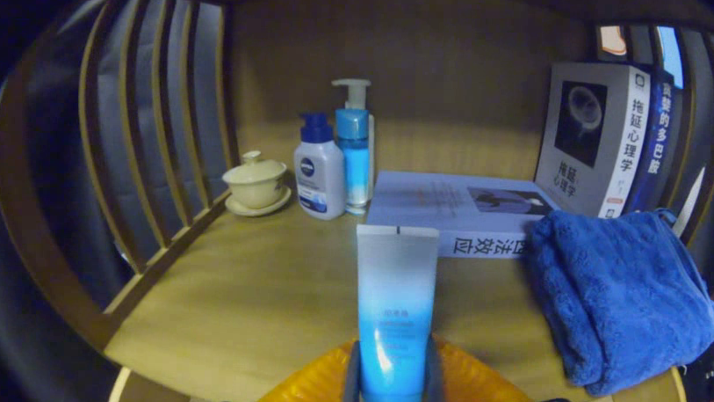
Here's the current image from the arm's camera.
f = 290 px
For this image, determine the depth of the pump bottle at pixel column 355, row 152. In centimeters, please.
About 32.1 cm
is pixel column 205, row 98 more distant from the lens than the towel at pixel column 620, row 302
Yes
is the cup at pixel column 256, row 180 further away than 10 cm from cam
Yes
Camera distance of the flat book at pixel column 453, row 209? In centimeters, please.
About 28.8 cm
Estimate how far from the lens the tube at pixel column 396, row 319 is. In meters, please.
About 0.116 m
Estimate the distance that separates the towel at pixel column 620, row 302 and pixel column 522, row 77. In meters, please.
About 0.338 m
